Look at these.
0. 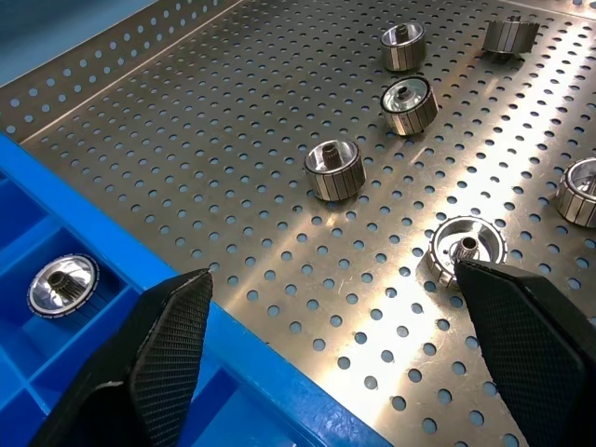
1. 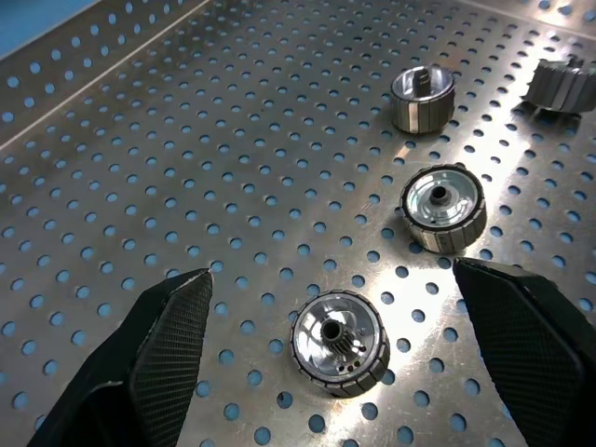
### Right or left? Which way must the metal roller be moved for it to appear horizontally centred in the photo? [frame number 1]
left

